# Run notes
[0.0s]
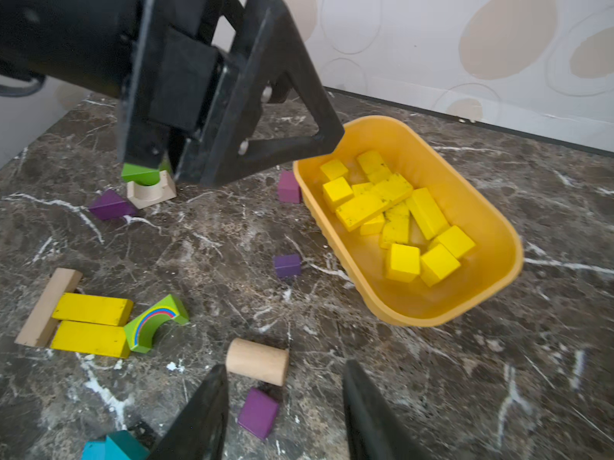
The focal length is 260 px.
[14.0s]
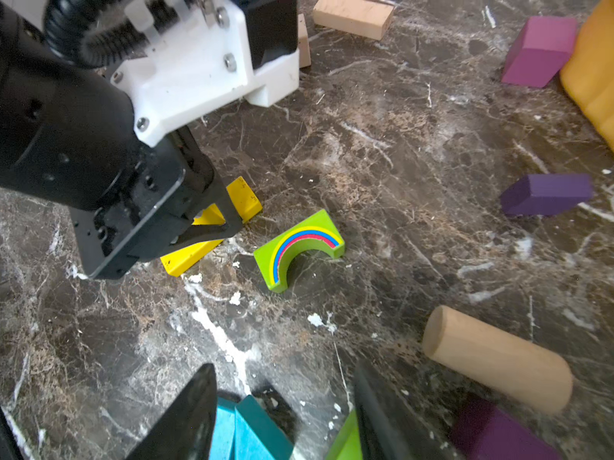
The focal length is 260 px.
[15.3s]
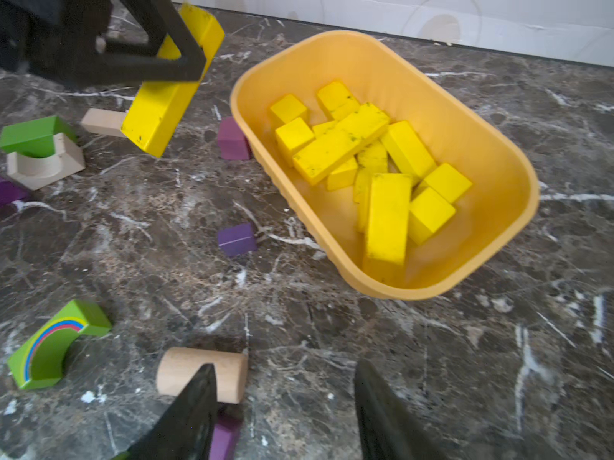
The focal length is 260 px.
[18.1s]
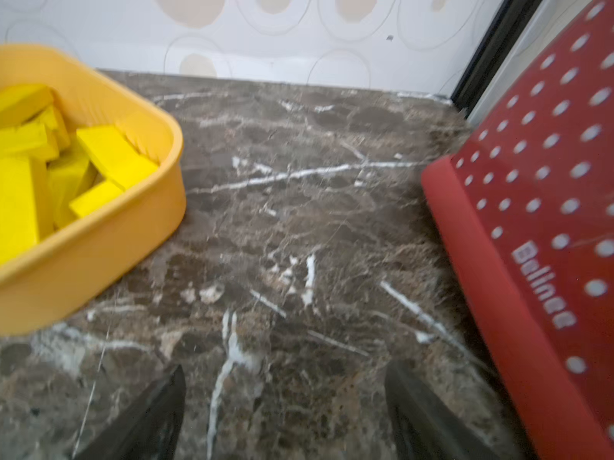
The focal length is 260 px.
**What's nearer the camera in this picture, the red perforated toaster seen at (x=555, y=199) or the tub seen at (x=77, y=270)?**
the tub

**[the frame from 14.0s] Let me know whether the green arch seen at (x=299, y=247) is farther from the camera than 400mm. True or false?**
false

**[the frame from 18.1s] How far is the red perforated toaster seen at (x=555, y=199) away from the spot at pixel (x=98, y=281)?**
259mm

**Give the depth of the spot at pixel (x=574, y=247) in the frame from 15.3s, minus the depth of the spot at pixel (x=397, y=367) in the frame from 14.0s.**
80mm

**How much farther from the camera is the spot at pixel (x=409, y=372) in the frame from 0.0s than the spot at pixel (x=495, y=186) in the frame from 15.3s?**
49mm

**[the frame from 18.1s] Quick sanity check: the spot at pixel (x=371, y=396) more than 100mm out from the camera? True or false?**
true

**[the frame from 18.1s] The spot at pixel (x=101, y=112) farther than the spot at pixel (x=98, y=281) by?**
78mm

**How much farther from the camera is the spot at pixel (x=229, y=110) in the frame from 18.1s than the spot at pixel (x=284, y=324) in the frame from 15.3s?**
93mm

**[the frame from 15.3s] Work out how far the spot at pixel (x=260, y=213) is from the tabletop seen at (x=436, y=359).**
191mm

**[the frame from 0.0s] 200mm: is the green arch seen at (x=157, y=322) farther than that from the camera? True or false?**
true

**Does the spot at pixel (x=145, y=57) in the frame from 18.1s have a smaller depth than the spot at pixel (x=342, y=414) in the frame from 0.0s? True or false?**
false

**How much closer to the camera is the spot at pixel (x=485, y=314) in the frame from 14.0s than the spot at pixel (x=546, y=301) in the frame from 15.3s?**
56mm

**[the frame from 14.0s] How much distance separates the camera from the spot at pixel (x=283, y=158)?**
230mm

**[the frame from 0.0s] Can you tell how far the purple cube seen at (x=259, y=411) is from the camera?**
233mm

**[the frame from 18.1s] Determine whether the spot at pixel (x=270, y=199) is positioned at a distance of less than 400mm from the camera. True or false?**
true

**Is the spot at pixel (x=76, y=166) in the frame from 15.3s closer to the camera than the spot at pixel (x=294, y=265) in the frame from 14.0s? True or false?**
false

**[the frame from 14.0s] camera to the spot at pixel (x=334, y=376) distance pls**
176mm

